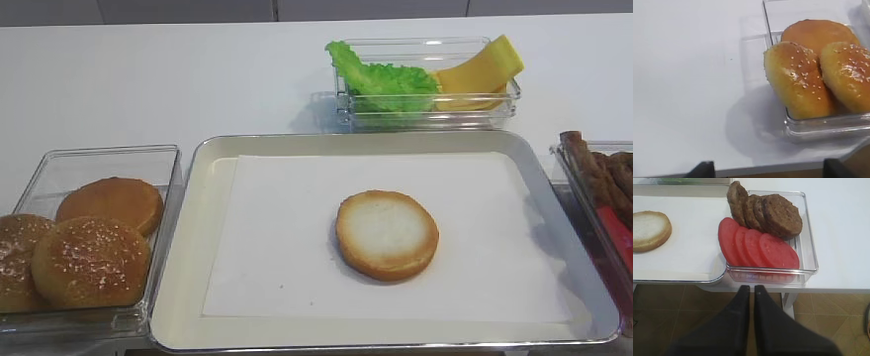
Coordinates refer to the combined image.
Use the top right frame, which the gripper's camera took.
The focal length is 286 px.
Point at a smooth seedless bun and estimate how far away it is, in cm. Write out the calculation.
Position in the image: (818, 34)
Edge pixels: (781, 37), (856, 37)
Apparent size = 856 − 781 = 75 px
Physical size ≈ 8.8 cm
Distance = focal length × physical size ÷ apparent size = 286 × 8.8 ÷ 75 = 33.6 cm
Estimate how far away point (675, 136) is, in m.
0.308
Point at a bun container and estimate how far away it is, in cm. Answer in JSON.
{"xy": [853, 123], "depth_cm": 26.0}
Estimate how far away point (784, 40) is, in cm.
34.8
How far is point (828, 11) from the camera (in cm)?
42.2
